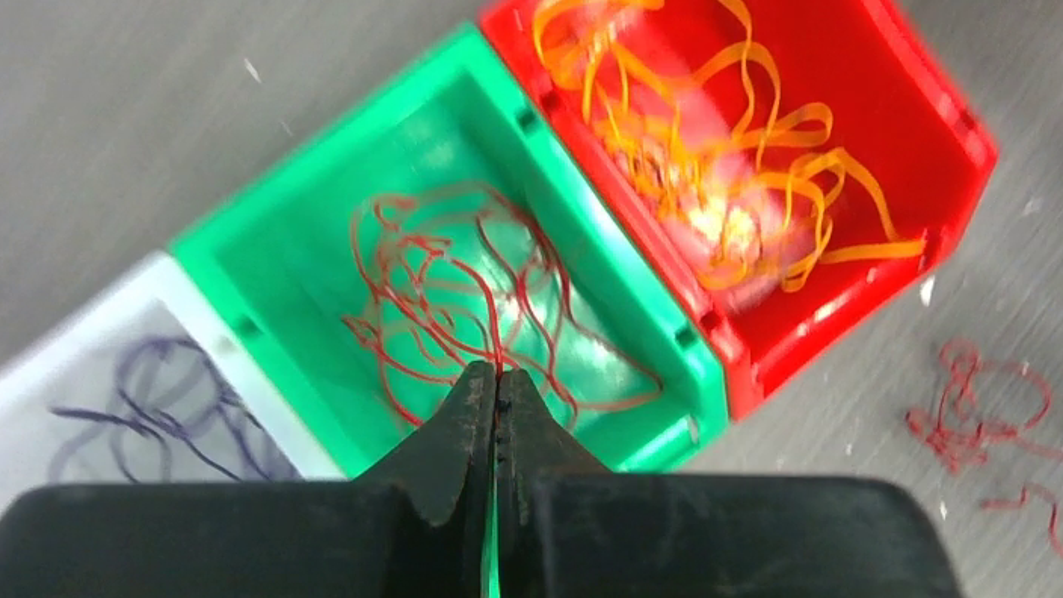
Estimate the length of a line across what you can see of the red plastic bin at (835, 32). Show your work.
Actual size ≈ 12.0 cm
Edge pixels: (613, 212), (907, 21)
Size in the image = √((907 − 613)² + (212 − 21)²) = 351 px
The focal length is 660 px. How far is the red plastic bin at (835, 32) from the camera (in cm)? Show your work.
Distance = focal length × actual size ÷ size in the image = 660 × 12.0 ÷ 351 = 22.6 cm
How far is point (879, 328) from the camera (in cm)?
30.4
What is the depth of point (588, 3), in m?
0.214
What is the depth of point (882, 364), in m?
0.305
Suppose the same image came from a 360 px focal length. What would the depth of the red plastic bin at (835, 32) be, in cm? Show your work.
Distance = focal length × actual size ÷ size in the image = 360 × 12.0 ÷ 351 = 12.3 cm
